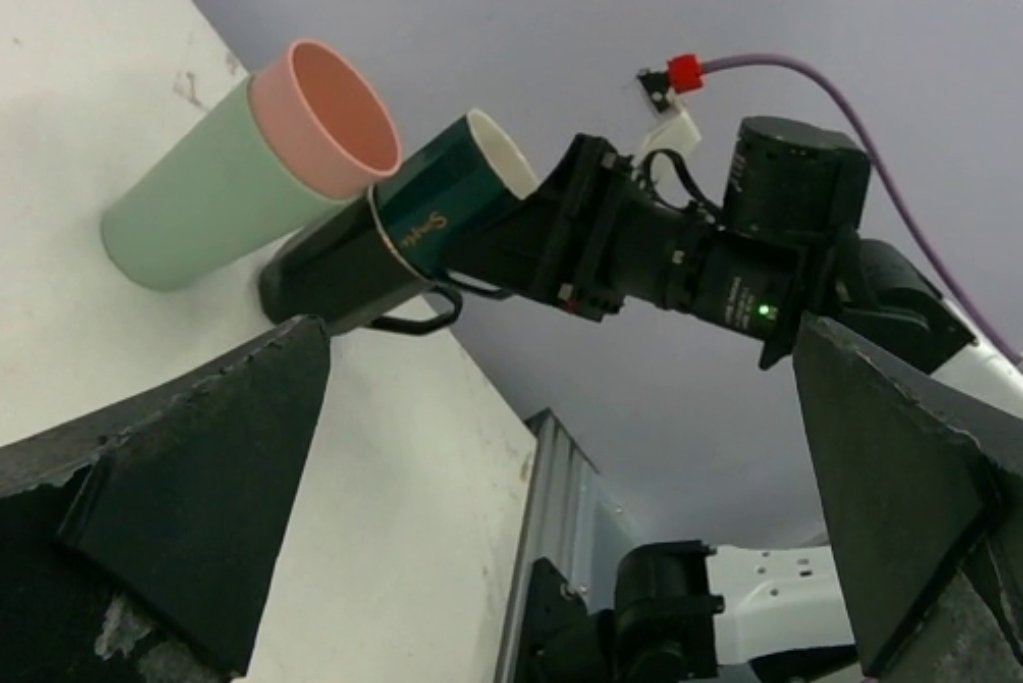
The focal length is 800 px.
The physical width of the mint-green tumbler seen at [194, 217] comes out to 7.5 centimeters.
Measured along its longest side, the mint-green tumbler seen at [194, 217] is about 17.6 centimeters.
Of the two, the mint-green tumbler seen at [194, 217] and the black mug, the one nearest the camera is the mint-green tumbler.
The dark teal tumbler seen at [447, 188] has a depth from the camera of 49.0 centimeters.
